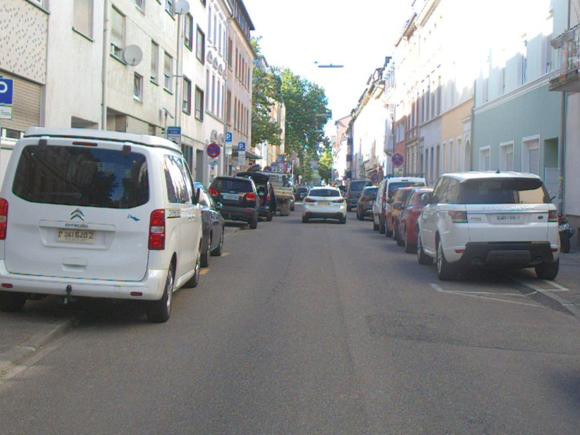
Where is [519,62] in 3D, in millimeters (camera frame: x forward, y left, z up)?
(27977, -7132, 4584)

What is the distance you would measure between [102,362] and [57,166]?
8.26ft

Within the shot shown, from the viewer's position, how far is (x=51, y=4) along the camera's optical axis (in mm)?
19791

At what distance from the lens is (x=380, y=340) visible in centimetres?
888

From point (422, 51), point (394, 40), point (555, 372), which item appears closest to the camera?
point (555, 372)

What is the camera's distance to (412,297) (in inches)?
483

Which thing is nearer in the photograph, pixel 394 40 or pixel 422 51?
pixel 422 51

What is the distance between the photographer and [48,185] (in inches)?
379

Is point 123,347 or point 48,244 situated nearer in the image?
point 123,347

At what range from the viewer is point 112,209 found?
31.5 feet

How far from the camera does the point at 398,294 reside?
12588 millimetres

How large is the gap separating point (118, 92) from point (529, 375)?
68.7 ft

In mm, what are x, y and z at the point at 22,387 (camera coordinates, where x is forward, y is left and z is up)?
(7119, 2024, -1223)

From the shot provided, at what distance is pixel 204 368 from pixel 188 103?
114 feet

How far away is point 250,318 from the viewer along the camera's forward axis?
34.1 feet

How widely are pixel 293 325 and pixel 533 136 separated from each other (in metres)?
17.8

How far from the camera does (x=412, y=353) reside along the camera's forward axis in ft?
27.1

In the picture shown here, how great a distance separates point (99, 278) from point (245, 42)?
60731 millimetres

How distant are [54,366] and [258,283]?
6.17m

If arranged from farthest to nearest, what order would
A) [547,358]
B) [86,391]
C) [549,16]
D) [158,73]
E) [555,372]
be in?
1. [158,73]
2. [549,16]
3. [547,358]
4. [555,372]
5. [86,391]

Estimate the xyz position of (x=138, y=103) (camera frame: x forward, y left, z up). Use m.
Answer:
(29.66, 4.89, 3.52)

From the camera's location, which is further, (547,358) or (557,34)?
(557,34)

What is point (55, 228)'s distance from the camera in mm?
9599
